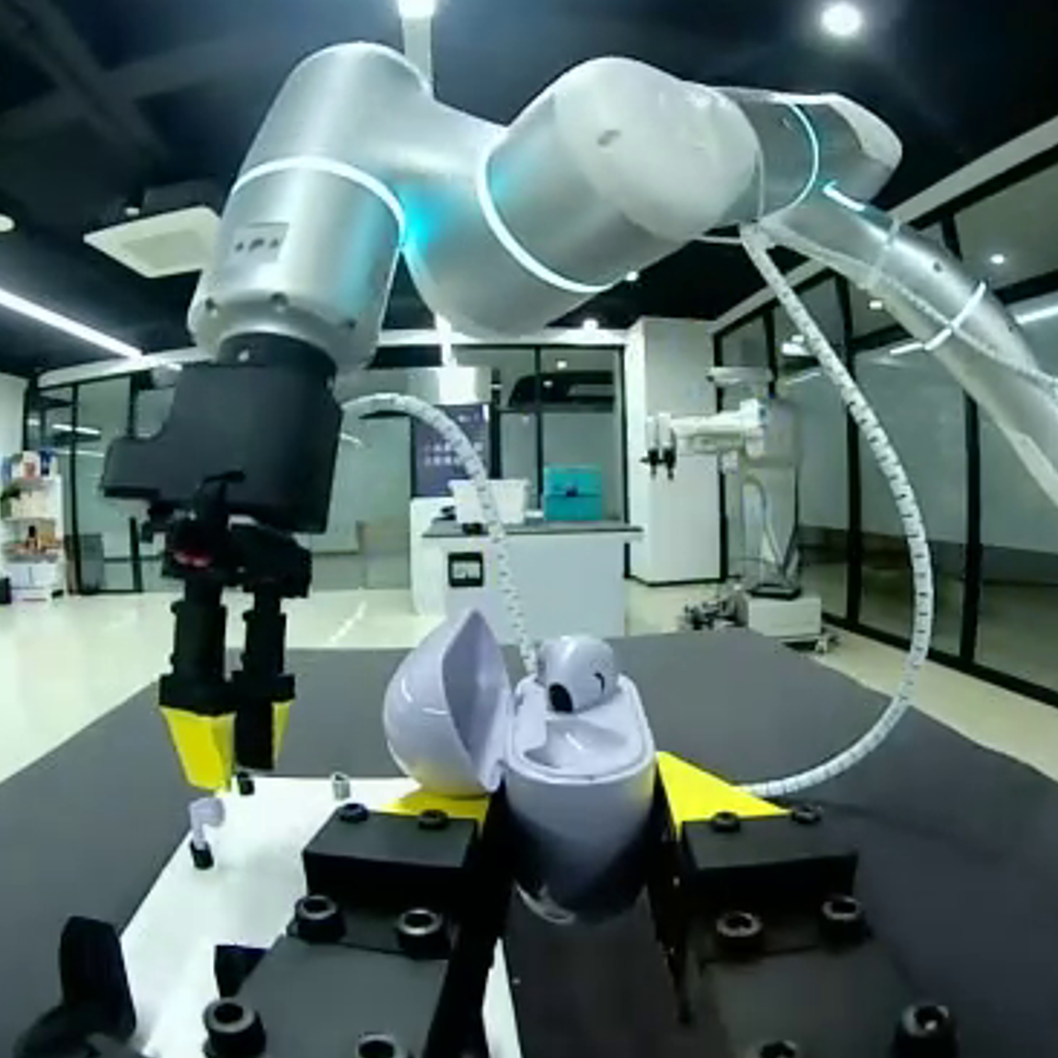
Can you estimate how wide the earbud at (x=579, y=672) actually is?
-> 1.5 centimetres
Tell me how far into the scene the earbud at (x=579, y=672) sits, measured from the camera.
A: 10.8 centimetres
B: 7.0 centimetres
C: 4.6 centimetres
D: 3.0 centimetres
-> A
